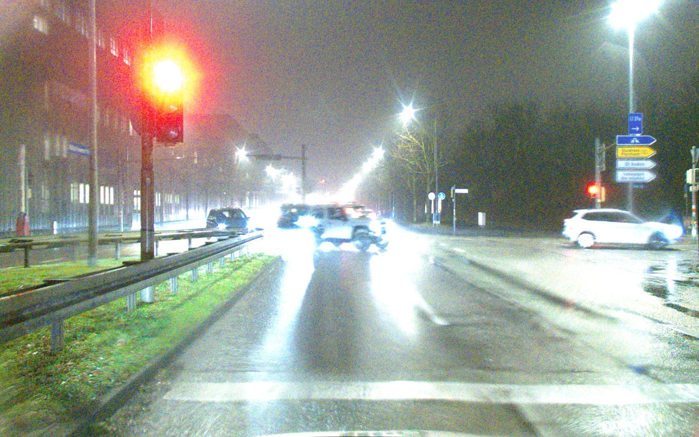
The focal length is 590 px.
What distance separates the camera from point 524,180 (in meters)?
69.9

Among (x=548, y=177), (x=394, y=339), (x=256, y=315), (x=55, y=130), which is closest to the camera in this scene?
(x=394, y=339)

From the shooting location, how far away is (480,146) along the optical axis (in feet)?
247

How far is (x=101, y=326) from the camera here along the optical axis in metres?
6.54

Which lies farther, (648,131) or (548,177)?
(548,177)

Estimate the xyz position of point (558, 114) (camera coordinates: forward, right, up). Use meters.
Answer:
(54.29, 18.79, 8.82)

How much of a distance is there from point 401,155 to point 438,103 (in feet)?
19.2

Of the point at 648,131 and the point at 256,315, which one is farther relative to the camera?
the point at 648,131

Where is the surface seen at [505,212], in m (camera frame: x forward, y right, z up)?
(60.58, 15.53, 0.28)

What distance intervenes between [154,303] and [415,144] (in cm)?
5115

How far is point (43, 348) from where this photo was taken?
18.2 feet

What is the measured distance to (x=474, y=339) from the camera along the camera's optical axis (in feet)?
24.0

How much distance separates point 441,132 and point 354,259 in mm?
42412

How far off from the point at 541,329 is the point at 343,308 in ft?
10.1

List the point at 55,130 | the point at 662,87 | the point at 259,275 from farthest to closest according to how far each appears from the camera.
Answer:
the point at 55,130, the point at 662,87, the point at 259,275

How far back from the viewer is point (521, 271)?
14.9 meters

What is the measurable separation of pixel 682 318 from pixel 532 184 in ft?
186

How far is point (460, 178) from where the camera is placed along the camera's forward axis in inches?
1820

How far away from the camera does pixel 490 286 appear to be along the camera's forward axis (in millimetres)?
12563

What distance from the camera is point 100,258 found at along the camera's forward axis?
43.1 feet

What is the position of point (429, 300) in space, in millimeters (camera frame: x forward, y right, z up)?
(10491, 1318, -1450)

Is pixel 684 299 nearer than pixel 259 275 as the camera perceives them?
Yes

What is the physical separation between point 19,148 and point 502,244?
30080mm
